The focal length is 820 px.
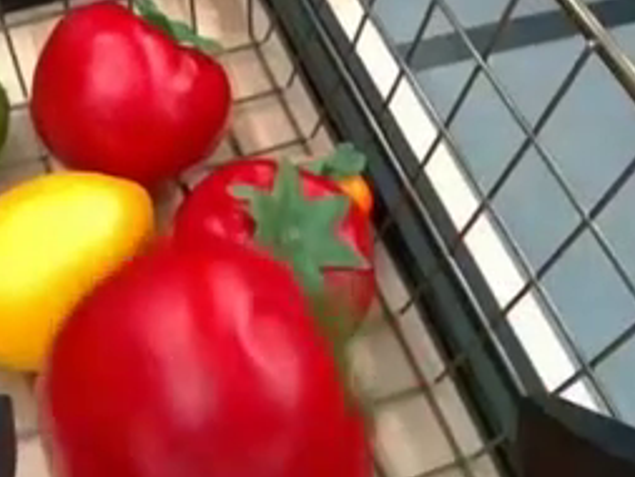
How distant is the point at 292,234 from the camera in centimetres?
23.8

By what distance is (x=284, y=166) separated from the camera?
25.0 cm

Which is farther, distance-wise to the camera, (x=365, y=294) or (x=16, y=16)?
(x=16, y=16)

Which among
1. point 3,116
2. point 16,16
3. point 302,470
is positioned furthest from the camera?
point 16,16

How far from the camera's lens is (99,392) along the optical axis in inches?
6.97

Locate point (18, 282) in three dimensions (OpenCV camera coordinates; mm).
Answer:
(-88, 13, 232)

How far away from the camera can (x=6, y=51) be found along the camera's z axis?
0.352 m

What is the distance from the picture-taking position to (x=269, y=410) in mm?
175

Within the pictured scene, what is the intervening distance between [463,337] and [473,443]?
0.115ft

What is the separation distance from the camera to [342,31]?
0.346m

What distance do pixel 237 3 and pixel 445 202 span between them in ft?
0.478

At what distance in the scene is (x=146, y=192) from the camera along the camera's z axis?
0.275m

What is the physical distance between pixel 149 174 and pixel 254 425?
4.89 inches

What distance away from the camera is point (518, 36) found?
5.179 ft

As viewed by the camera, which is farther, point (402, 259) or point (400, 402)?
point (402, 259)

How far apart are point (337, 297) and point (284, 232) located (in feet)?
0.079

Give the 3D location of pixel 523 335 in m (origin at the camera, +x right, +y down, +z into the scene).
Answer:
(0.066, 0.032, 0.277)
